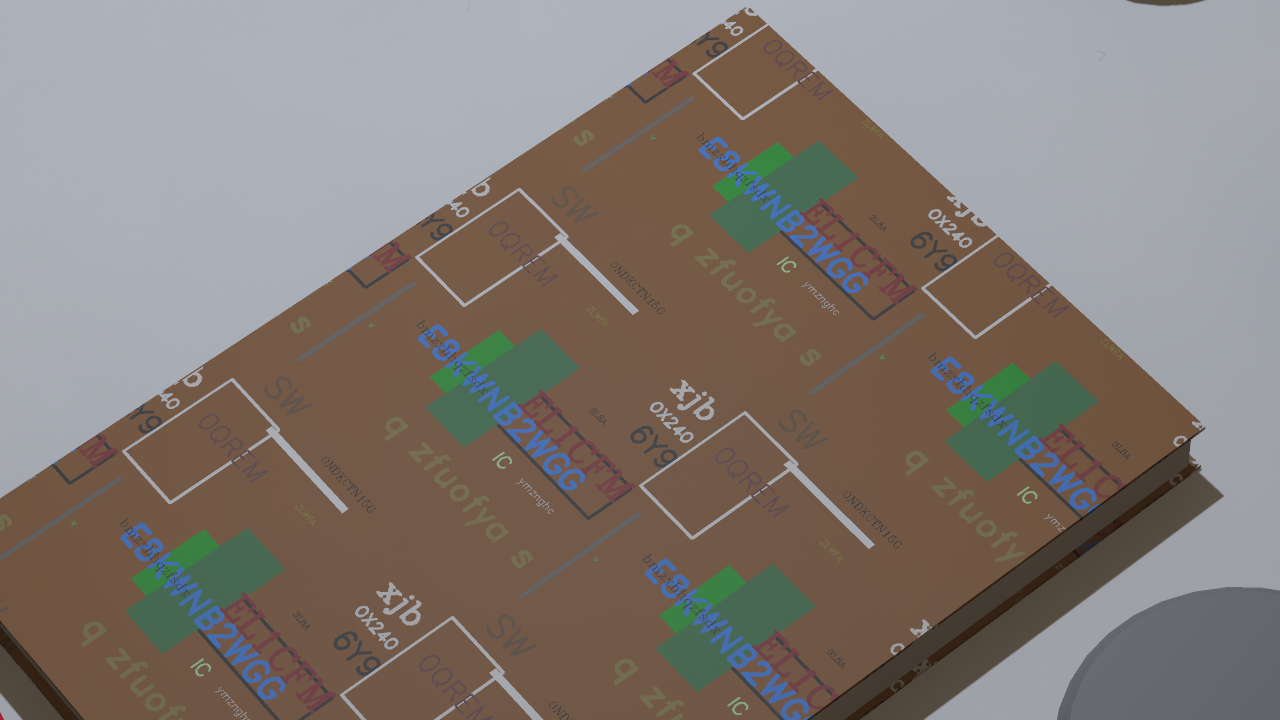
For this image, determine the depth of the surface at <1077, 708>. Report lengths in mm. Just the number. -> 627
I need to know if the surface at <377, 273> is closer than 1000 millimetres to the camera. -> yes
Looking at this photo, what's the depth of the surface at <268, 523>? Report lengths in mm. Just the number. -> 805
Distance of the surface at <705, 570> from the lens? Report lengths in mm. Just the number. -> 794
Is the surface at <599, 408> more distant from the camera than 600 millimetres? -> yes
